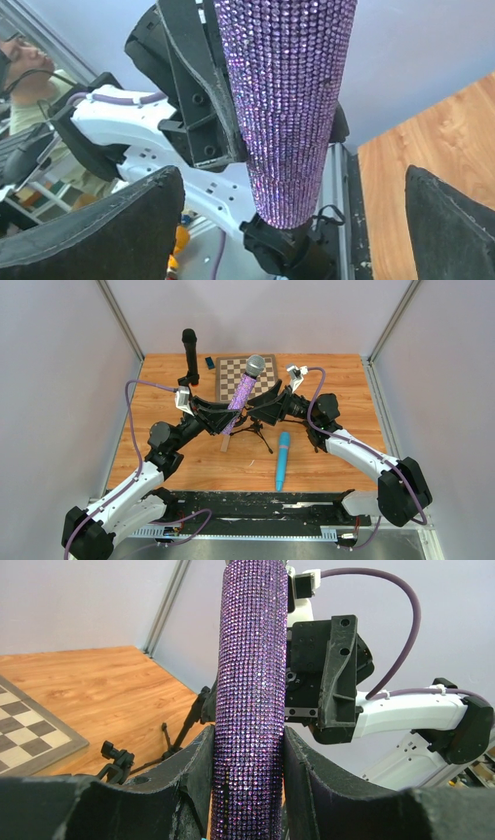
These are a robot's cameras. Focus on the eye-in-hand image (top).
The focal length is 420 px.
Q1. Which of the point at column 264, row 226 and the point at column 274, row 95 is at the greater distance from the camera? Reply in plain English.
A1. Probably the point at column 264, row 226.

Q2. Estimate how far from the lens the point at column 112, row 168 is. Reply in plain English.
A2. 22.7 inches.

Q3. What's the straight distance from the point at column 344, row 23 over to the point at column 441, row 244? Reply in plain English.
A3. roughly 2.5 inches

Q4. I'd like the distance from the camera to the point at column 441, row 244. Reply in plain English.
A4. Looks like 3.8 inches.

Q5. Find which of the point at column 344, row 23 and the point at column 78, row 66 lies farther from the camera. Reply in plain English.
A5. The point at column 78, row 66.

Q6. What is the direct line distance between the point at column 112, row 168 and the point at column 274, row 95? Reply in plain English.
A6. About 19.1 inches.

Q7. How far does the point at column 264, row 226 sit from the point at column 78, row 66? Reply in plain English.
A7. Around 20.1 inches.

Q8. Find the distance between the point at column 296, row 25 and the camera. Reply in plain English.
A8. Somewhere near 4.1 inches.

